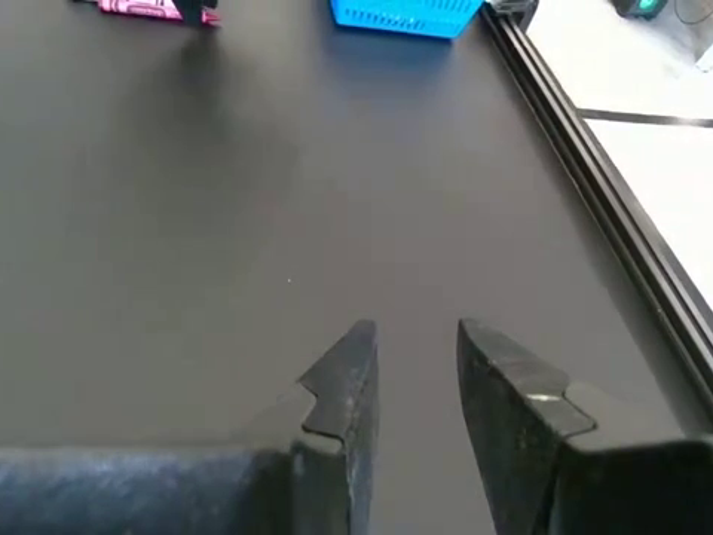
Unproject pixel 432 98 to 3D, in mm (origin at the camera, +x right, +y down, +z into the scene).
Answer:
(67, -148, 420)

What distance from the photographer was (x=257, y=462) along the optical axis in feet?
0.118

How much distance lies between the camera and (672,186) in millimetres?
1850

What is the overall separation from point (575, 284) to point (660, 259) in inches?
2.82

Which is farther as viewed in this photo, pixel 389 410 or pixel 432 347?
pixel 432 347

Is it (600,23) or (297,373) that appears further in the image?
(600,23)

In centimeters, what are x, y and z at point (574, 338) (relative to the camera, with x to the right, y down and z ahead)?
(13.9, 4.5, 30.3)

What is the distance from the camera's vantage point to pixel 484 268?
32.1 cm

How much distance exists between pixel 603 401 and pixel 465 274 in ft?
0.821

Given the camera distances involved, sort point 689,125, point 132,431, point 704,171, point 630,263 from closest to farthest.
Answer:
1. point 132,431
2. point 630,263
3. point 704,171
4. point 689,125

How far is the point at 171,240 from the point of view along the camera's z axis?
0.279 meters

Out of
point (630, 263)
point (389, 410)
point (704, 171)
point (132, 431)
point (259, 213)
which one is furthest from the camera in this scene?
point (704, 171)

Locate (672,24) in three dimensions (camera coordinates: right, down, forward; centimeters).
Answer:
(188.3, -144.7, 278.8)

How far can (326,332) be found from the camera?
0.269m

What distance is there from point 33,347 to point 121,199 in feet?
0.320

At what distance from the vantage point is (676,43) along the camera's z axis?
8.676 feet

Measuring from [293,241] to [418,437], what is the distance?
13.5 cm

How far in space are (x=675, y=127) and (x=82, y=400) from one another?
2.559m

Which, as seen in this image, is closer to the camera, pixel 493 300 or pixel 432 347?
pixel 432 347

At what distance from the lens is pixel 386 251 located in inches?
12.19

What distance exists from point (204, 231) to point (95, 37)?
20.0 centimetres

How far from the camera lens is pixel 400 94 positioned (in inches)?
16.20

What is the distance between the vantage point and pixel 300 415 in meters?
0.067
